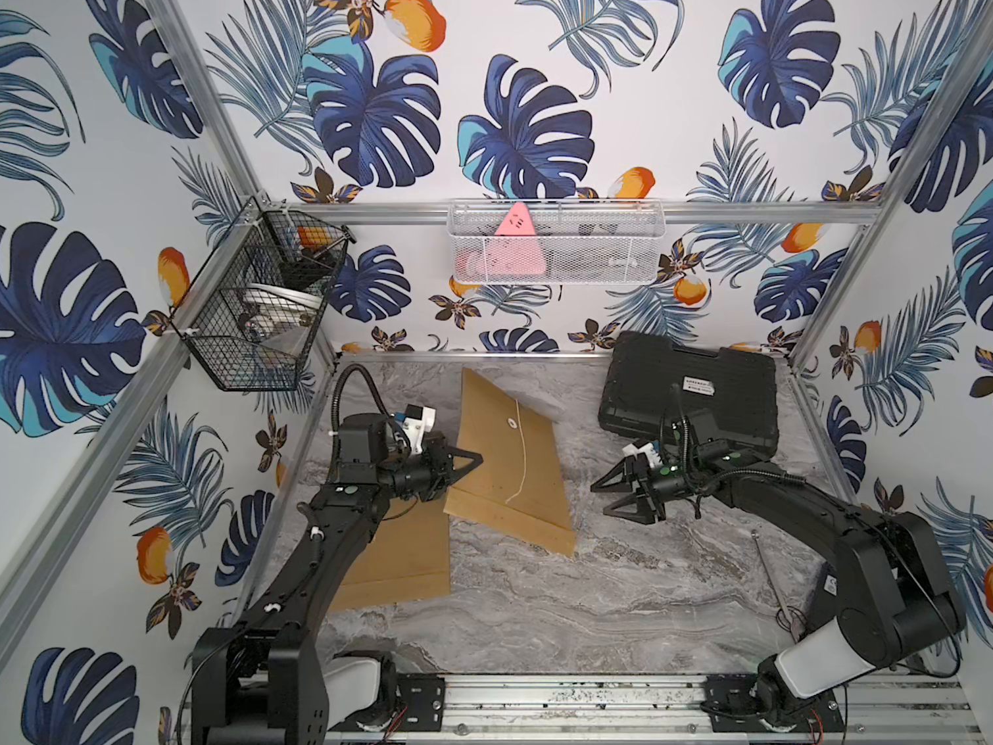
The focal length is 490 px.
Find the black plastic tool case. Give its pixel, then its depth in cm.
(725, 396), 106.8 cm
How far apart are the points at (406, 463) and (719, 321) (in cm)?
86.2
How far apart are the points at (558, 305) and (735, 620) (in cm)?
74.8
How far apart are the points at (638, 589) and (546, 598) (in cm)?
16.7
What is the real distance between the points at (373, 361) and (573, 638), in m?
0.809
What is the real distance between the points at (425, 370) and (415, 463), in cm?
53.7
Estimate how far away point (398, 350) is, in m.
1.292
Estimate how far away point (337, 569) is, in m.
0.530
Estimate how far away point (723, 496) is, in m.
0.669
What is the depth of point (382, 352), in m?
1.291
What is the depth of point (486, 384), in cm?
95.1
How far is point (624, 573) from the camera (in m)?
0.898
